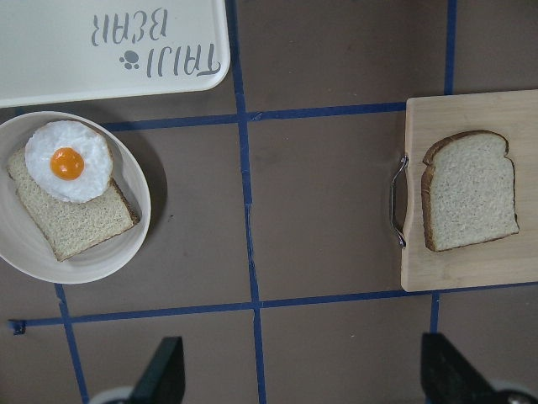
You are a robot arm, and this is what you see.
To reach the bread at <467, 184>, the hand has to go right.
The side offset from the fingertips to the tray at <507, 260> works out to 0.29 m to the right.
To bring the jaws onto the bread at <467, 184> vertically in the wrist view, the gripper should travel 0.05 m up.
In the pointing direction, the distance still to close between the jaws and the tray at <507, 260> is 0.33 m.
